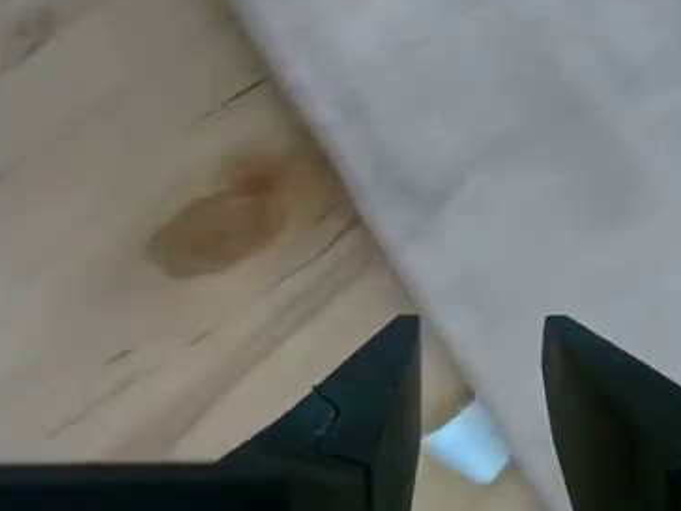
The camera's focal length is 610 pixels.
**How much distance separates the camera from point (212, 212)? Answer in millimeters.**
Approx. 135 millimetres

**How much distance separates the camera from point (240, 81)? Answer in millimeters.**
Approx. 128 millimetres

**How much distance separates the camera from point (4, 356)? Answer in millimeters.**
Approx. 137 millimetres

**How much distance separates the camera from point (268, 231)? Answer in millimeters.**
Approx. 139 millimetres

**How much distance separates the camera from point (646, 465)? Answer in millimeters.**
Approx. 60 millimetres

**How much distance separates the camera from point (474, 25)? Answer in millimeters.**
Approx. 133 millimetres

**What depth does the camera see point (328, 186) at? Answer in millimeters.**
Approx. 139 millimetres

